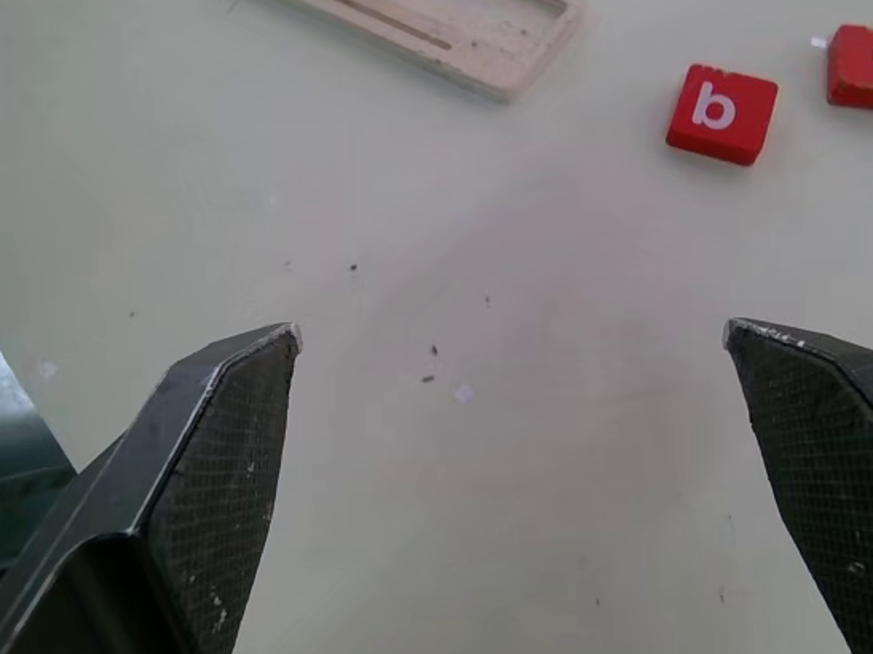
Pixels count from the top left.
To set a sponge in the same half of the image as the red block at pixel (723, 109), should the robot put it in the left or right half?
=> right
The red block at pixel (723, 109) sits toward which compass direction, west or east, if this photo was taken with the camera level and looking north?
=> east
